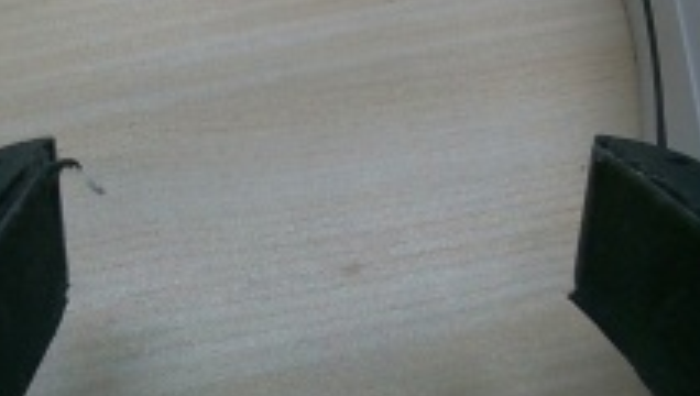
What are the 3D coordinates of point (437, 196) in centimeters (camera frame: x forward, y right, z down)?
(14.8, 1.7, -0.1)

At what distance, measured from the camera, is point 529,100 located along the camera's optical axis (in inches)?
6.44

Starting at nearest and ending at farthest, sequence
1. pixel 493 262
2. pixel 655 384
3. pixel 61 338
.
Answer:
pixel 655 384
pixel 61 338
pixel 493 262

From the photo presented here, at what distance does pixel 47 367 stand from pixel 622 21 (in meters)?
0.15

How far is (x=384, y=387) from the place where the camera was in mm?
129

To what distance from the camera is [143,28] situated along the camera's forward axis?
0.15 m

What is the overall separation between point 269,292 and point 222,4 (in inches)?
2.71

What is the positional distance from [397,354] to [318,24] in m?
0.08

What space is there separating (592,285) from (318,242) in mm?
55

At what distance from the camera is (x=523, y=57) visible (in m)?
0.17

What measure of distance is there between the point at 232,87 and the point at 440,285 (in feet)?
0.19

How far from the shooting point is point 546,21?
6.89 inches

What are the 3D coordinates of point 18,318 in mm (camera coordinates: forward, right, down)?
(76, -36, 13)

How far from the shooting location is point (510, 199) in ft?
0.49

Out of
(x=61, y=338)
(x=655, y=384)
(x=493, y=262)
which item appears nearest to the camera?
(x=655, y=384)

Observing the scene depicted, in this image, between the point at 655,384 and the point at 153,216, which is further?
the point at 153,216

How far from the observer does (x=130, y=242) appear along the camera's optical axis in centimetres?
13.2

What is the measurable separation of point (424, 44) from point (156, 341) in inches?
3.48

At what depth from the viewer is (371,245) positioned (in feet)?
0.46

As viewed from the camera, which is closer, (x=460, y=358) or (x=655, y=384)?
(x=655, y=384)

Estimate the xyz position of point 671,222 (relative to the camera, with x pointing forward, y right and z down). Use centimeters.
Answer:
(8.2, 3.4, 0.2)

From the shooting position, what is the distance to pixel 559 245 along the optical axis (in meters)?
0.15
